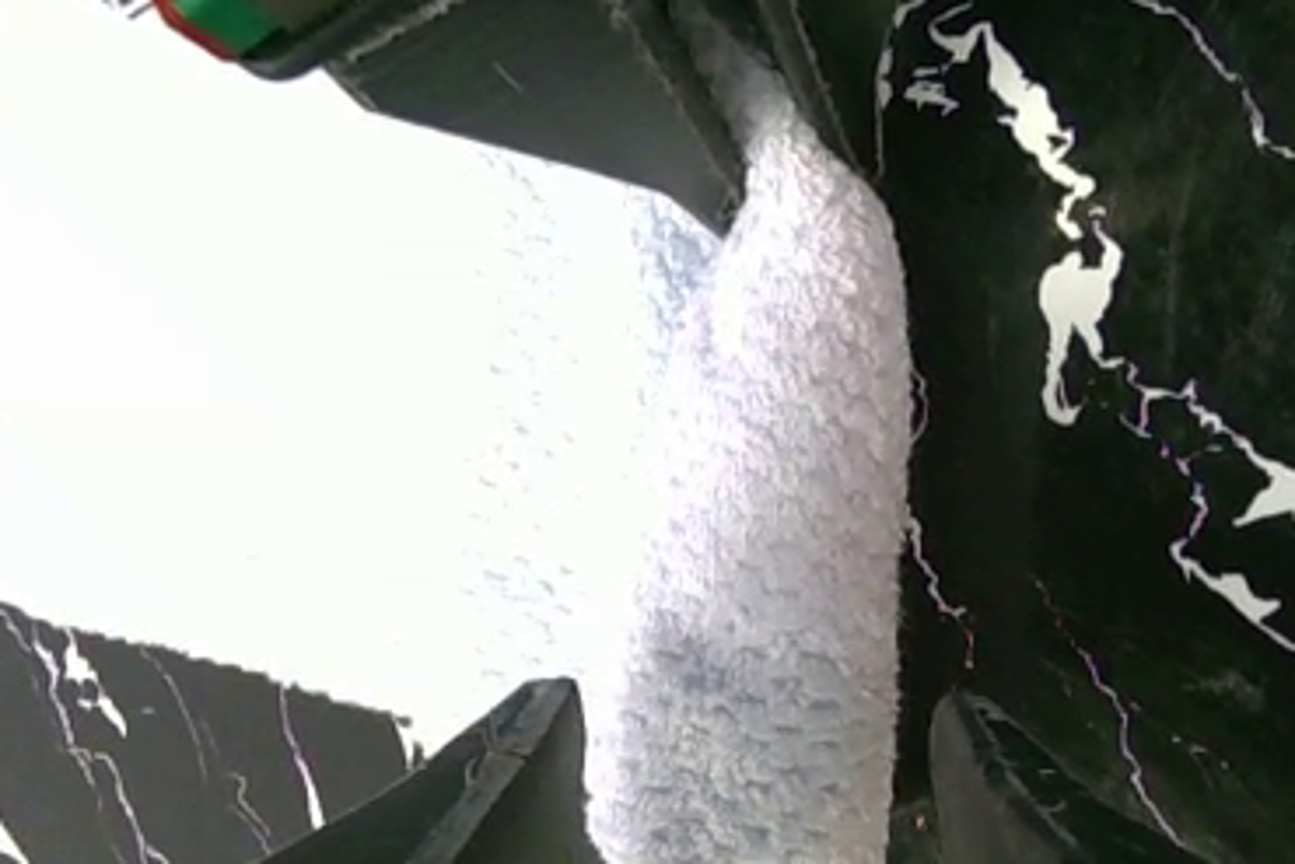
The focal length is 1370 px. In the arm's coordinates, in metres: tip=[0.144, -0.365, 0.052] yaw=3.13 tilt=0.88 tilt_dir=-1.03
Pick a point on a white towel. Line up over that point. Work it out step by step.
White towel: pixel (386, 414)
Where the gripper would land: (826, 706)
Error right in the picture ≈ -0.091 m
Error up in the picture ≈ 0.031 m
Picture right, in the arm's axes = (cos(yaw), sin(yaw)) = (cos(3.13), sin(3.13)) = (-1.000, 0.012)
Picture up, in the arm's axes = (-sin(yaw), cos(yaw)) = (-0.012, -1.000)
Move = error right × picture right + error up × picture up = -0.091 × (-1.000, 0.012) + 0.031 × (-0.012, -1.000) = (0.091, -0.032) m
New position = tip + move = (0.144, -0.365) + (0.091, -0.032) = (0.235, -0.397) m
Distance to move = √(0.091² + (-0.032)²) = 0.096 m
Lined up already (within 0.02 m)? 0.096 ≥ 0.02, so no
